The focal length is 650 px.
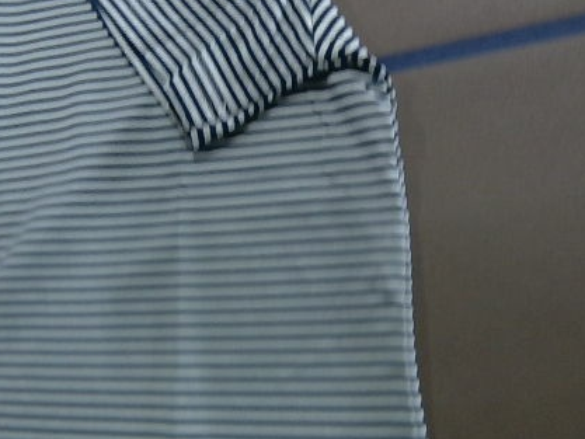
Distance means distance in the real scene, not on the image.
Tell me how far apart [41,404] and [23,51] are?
194mm

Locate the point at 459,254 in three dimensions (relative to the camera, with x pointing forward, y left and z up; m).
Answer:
(0.287, -0.074, -0.016)

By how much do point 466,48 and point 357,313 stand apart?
135 mm

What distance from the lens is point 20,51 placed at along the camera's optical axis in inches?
14.48

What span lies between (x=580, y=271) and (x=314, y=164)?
0.415 feet

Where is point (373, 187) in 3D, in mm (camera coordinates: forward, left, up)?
(302, -38, 15)

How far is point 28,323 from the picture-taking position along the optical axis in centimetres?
32.9

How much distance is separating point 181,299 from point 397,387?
0.360 ft

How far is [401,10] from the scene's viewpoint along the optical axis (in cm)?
31.7

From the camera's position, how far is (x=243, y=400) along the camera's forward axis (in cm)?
29.6

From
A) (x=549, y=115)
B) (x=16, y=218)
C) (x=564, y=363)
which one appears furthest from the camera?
(x=16, y=218)

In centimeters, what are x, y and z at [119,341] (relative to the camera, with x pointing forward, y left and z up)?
(31.7, 8.4, -5.9)

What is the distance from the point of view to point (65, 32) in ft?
1.195

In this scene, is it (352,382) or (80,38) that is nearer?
(352,382)

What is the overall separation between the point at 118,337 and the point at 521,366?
18.7cm

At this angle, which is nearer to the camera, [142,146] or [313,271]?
[313,271]

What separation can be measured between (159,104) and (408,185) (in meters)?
0.137

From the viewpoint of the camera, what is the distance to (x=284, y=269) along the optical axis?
30.4 centimetres

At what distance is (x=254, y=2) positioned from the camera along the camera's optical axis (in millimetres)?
334

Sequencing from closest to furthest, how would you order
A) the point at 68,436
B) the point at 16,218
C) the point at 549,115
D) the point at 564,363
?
the point at 564,363 → the point at 549,115 → the point at 68,436 → the point at 16,218

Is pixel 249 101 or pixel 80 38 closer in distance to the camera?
pixel 249 101

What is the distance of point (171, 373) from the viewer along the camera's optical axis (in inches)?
12.09

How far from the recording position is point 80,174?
1.102 ft
